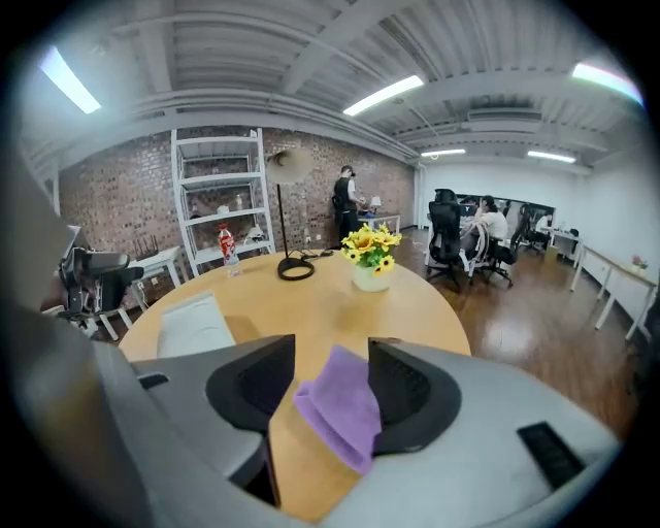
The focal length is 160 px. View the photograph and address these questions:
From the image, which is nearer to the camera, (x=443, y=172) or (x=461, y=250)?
(x=461, y=250)

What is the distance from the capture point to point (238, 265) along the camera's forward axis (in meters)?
0.628

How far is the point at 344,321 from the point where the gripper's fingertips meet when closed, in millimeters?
251

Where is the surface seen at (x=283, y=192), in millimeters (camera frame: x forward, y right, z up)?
(2473, -814, 1142)

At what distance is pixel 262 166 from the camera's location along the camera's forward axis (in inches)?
63.97

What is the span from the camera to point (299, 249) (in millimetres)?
2906

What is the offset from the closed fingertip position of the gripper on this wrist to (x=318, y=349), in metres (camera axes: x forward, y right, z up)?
(0.164, -0.017, -0.117)

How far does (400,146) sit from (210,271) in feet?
16.084

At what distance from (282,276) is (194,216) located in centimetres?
163.7

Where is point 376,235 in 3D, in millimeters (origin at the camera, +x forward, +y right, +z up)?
(394, 120, 62)

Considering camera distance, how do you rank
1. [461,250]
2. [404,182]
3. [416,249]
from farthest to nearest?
[404,182] → [416,249] → [461,250]

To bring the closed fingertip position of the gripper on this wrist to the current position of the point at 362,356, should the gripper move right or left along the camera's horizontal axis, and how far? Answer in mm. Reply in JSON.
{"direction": "right", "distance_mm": 63}

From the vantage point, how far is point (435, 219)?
1.622m

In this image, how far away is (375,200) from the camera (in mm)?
3091

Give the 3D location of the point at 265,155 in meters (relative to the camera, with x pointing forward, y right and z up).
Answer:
(2.133, -1.054, 1.682)

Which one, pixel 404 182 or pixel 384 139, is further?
pixel 404 182

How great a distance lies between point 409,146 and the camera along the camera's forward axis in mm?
3738

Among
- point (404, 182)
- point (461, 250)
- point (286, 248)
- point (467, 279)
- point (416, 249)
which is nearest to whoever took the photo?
point (286, 248)

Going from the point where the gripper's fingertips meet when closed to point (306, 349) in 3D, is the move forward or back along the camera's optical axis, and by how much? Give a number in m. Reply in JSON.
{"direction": "forward", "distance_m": 0.164}

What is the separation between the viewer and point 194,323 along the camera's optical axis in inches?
9.13

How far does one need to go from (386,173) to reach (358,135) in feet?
4.698

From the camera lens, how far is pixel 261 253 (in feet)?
7.934

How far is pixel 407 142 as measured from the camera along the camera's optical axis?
3.380 metres

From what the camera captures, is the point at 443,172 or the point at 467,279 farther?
the point at 443,172

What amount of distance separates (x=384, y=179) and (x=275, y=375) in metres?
4.792

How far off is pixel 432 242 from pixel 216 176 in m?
2.616

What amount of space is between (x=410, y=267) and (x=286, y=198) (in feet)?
7.788
